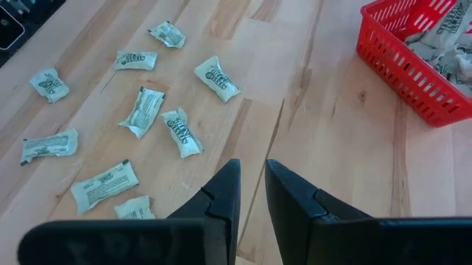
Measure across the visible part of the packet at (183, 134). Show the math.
Physical size ≈ 5.1 cm
Endpoints: (173, 111), (192, 154)
Apparent size = √((192 − 173)² + (154 − 111)²) = 47 px
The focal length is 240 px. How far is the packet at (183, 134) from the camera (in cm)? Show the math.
Depth = focal length × physical size / apparent size = 240 × 5.1 / 47 = 26.0 cm
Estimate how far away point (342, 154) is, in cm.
23.9
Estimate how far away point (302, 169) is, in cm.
23.4
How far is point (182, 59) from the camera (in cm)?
30.2
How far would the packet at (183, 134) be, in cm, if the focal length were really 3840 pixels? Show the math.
Depth = focal length × physical size / apparent size = 3840 × 5.1 / 47 = 416.7 cm
